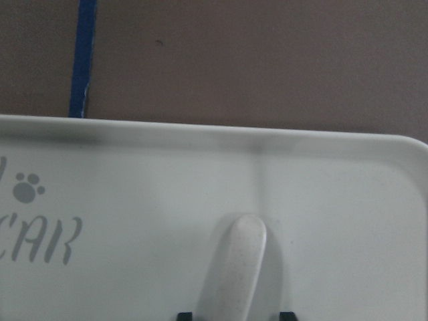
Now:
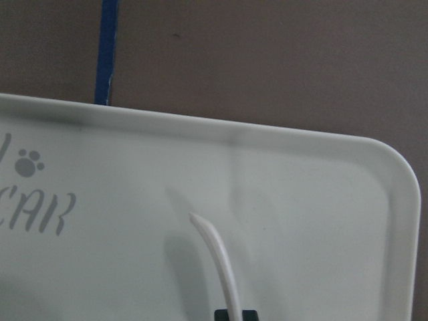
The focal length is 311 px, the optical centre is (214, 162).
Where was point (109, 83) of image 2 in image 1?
[85, 93]
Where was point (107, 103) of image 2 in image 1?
[82, 115]
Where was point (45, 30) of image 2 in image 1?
[16, 35]
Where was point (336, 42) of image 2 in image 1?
[333, 49]
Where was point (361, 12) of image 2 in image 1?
[361, 16]
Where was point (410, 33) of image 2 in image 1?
[415, 40]
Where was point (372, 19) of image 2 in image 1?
[374, 24]
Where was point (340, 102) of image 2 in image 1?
[338, 115]
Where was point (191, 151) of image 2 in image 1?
[174, 169]
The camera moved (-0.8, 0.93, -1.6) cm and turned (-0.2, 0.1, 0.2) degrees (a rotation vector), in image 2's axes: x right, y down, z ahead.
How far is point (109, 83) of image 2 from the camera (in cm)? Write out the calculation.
Match in image 1: (85, 93)
Lens distortion: small
Without the rotation = (85, 93) rotated by (0.2, -0.1, -0.2) degrees = (84, 92)
Parallax in x = 84 - 109 = -25 px
Pixels from centre = 84 - 214 = -130 px
Depth = (focal length × move right - pixels from centre × move ahead) / parallax = (311 × (-0.8) - (-130) × (-1.6)) / (-25) = (-248.8 - 208) / (-25) = -456.8 / (-25) = 18.3 cm
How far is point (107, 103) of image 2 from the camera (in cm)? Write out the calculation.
Match in image 1: (82, 115)
Lens distortion: small
Without the rotation = (82, 115) rotated by (0.2, -0.1, -0.2) degrees = (81, 114)
Parallax in x = 81 - 107 = -26 px
Pixels from centre = 81 - 214 = -133 px
Depth = (focal length × move right - pixels from centre × move ahead) / parallax = (311 × (-0.8) - (-133) × (-1.6)) / (-26) = (-248.8 - 212.8) / (-26) = -461.6 / (-26) = 17.8 cm
